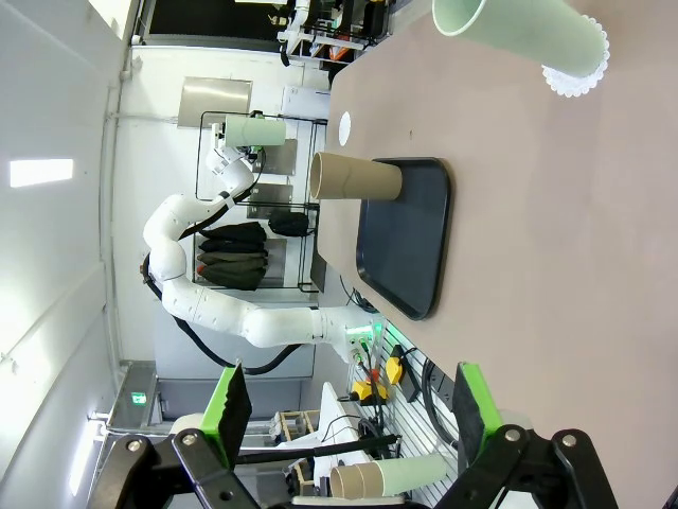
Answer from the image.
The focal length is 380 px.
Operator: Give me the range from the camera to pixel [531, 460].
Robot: 87 millimetres
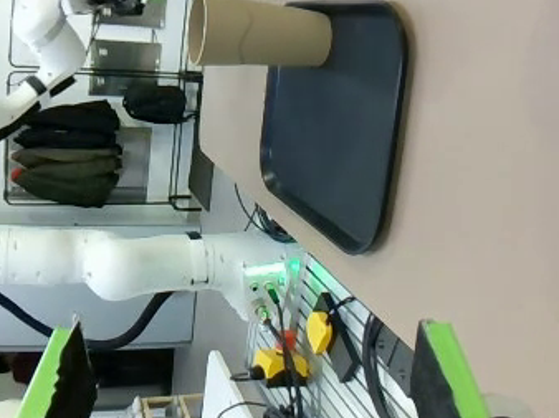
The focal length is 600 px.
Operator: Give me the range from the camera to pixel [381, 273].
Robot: 595 millimetres
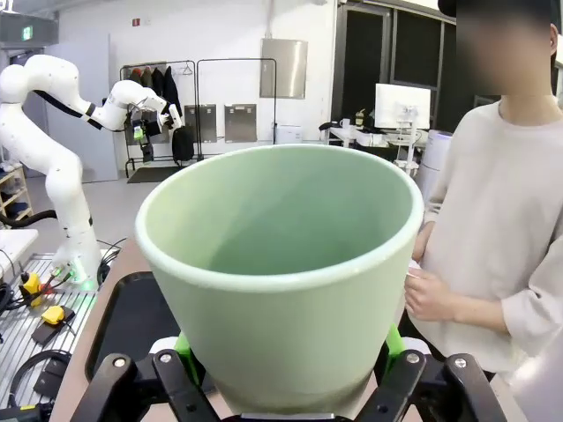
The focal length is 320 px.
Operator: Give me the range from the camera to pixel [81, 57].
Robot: 3133 millimetres
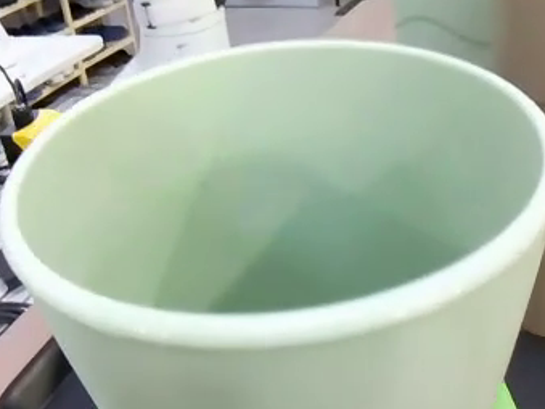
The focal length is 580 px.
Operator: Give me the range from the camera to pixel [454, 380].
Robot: 63 millimetres
